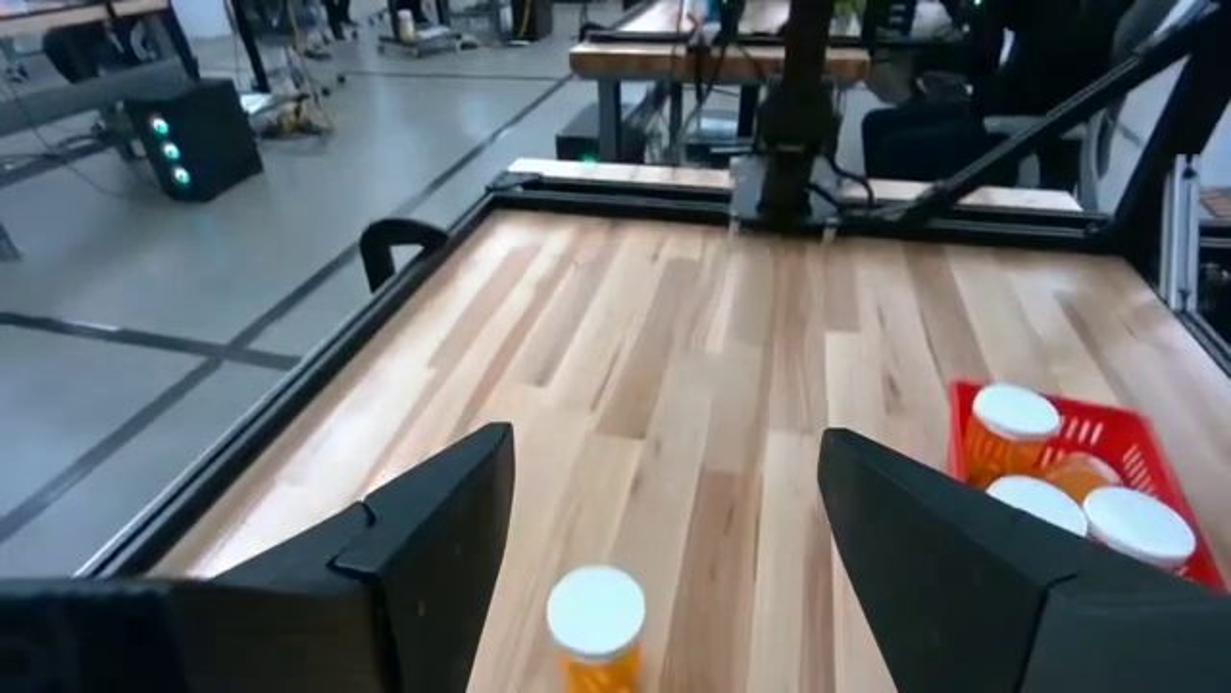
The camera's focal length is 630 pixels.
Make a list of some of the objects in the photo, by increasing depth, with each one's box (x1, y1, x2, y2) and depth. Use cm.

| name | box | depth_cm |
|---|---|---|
| orange pill bottle | [546, 566, 646, 693] | 27.8 |
| orange pill bottle | [1041, 454, 1121, 504] | 35.4 |
| orange pill bottle | [964, 383, 1062, 489] | 36.5 |
| red plastic basket | [948, 381, 1225, 591] | 38.8 |
| black computer tower | [556, 102, 646, 164] | 210.7 |
| black computer tower | [125, 79, 264, 202] | 296.6 |

